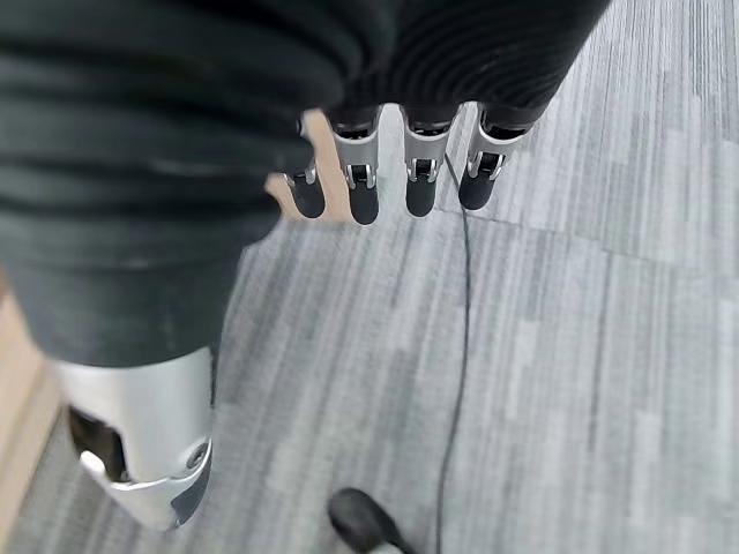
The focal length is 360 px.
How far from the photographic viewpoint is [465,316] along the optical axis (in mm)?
606

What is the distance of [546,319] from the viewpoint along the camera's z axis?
0.596 meters

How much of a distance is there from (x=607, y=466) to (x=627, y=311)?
0.243 m

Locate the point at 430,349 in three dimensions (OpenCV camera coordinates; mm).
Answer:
(128, 90, 597)

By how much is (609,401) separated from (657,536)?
0.187 m

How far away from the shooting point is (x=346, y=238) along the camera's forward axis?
2.153 feet

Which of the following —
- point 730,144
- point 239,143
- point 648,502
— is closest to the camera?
point 239,143

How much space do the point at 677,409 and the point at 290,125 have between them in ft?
2.364

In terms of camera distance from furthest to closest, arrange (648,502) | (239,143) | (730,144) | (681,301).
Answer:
(730,144)
(681,301)
(648,502)
(239,143)

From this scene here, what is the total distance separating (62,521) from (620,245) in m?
1.012

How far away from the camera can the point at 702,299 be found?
587mm

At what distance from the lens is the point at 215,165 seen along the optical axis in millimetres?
50

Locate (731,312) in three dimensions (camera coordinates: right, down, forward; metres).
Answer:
(0.607, 0.029, 0.577)

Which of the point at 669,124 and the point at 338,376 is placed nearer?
the point at 338,376

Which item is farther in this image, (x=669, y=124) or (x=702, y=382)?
(x=669, y=124)

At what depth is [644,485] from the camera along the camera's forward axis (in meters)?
0.520

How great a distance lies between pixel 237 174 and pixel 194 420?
0.156ft

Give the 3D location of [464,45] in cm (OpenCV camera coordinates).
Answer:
(1.9, -4.2, 6.2)

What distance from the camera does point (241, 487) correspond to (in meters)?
0.561

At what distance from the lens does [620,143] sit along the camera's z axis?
2.238ft

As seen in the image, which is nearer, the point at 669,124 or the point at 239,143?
the point at 239,143

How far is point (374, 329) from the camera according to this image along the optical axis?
0.612 m

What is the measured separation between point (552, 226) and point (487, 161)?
1.942ft
